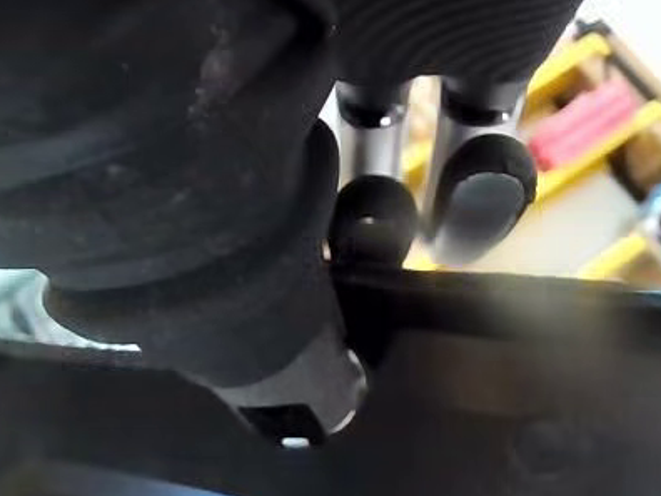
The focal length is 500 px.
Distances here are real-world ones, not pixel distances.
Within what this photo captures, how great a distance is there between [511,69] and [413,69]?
18mm

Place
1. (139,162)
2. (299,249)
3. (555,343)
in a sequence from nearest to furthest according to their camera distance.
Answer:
(139,162)
(299,249)
(555,343)

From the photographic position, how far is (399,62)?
0.293ft

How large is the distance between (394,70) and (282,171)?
4.0 cm

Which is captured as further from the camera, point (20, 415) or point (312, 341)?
point (20, 415)

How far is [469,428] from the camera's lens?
4.87 inches

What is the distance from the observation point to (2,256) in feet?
0.19

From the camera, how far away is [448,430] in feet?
0.41

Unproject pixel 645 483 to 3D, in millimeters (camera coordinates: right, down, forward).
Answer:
(70, 53, 115)

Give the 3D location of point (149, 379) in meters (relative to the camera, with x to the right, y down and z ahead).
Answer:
(-0.053, 0.039, 0.140)

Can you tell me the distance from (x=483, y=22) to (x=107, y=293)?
0.07 m

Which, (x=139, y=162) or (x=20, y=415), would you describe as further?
(x=20, y=415)

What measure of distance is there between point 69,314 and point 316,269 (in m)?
0.04

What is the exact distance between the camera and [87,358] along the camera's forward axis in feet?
0.47

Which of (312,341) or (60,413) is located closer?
(312,341)

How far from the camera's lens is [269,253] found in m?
0.07

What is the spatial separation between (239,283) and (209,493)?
89 mm

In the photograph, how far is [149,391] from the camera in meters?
0.14

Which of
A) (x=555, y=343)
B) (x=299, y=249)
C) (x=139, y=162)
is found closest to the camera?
(x=139, y=162)

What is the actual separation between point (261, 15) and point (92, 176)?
23mm

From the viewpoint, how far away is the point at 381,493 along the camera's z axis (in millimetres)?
120

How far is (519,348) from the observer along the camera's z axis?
0.415 feet

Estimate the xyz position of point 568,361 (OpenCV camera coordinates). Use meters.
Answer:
(0.057, 0.028, 0.126)
